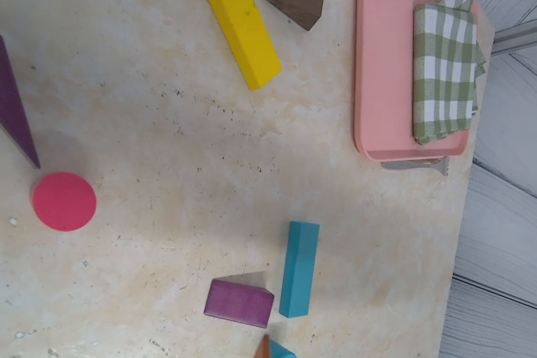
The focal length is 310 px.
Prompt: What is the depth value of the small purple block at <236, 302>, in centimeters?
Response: Its depth is about 26.5 centimeters.

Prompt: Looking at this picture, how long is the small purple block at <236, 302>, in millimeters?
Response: Estimated 60 millimeters.

